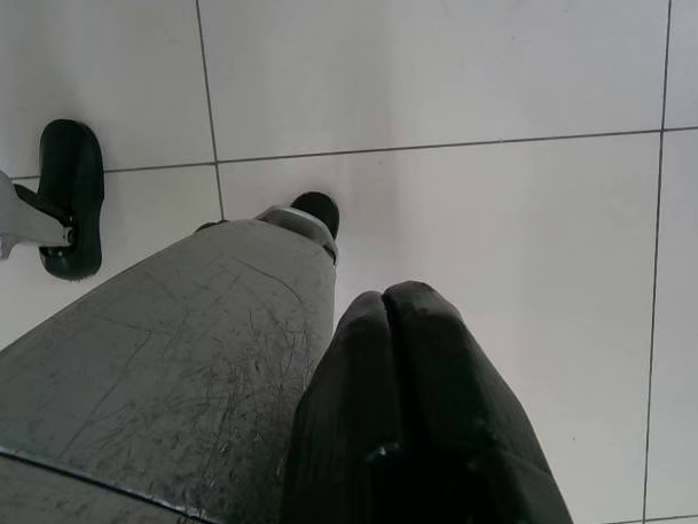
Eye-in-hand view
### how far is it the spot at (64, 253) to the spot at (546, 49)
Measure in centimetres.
63.7

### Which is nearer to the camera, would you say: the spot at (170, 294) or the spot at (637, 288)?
spot at (170, 294)

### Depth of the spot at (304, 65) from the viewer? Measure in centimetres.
55.3

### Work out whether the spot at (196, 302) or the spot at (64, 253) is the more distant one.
spot at (64, 253)

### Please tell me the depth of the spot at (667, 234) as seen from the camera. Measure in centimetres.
61.3

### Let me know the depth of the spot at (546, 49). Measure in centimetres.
56.1

